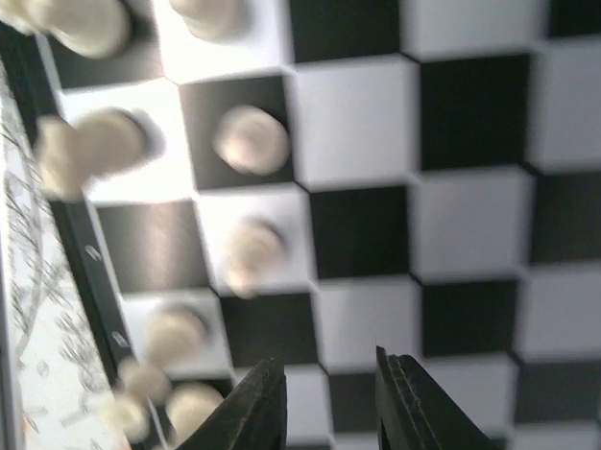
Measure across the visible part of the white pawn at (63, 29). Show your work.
Real size ≈ 2.6 cm
Endpoints: (16, 29), (129, 29)
Apparent size = 129 − 16 = 113 px
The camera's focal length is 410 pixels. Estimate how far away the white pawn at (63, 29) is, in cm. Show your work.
Depth = focal length × real size / apparent size = 410 × 2.6 / 113 = 9.4 cm
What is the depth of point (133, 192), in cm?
12.0
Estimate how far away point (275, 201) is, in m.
0.120
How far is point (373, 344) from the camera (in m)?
0.136
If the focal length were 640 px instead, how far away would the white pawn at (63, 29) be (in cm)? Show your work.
Depth = focal length × real size / apparent size = 640 × 2.6 / 113 = 14.7 cm
